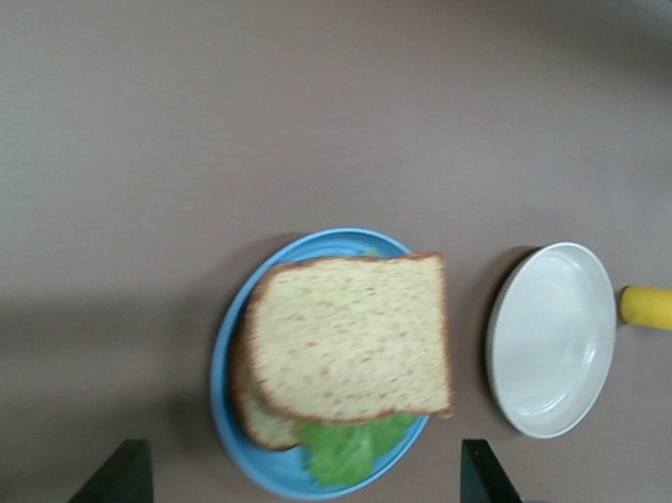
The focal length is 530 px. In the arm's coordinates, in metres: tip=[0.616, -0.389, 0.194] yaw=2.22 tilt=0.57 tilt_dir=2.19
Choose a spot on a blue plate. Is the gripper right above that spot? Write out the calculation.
Blue plate: pixel (280, 472)
Going straight down, the gripper lands at: (152, 325)
Offset right in the picture ≈ 0.080 m
Offset up in the picture ≈ -0.118 m
Picture right, in the arm's axes = (cos(yaw), sin(yaw)) = (cos(2.22), sin(2.22)) = (-0.605, 0.797)
Picture up, in the arm's axes = (-sin(yaw), cos(yaw)) = (-0.797, -0.605)
Move = offset right × picture right + offset up × picture up = 0.080 × (-0.605, 0.797) + (-0.118) × (-0.797, -0.605) = (0.046, 0.135) m
Target = tip + move = (0.616, -0.389) + (0.046, 0.135) = (0.662, -0.254) m
Length of the move = √(0.046² + 0.135²) = 0.143 m
Lined up (within 0.02 m)? 0.143 ≥ 0.02, so no
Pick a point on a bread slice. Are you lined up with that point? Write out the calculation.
Bread slice: pixel (346, 333)
Going straight down, the gripper lands at: (152, 325)
Offset right in the picture ≈ 0.114 m
Offset up in the picture ≈ -0.012 m
Picture right, in the arm's axes = (cos(yaw), sin(yaw)) = (cos(2.22), sin(2.22)) = (-0.605, 0.797)
Picture up, in the arm's axes = (-sin(yaw), cos(yaw)) = (-0.797, -0.605)
Move = offset right × picture right + offset up × picture up = 0.114 × (-0.605, 0.797) + (-0.012) × (-0.797, -0.605) = (-0.059, 0.098) m
Target = tip + move = (0.616, -0.389) + (-0.059, 0.098) = (0.557, -0.291) m
Length of the move = √((-0.059)² + 0.098²) = 0.114 m
Lined up (within 0.02 m)? 0.114 ≥ 0.02, so no
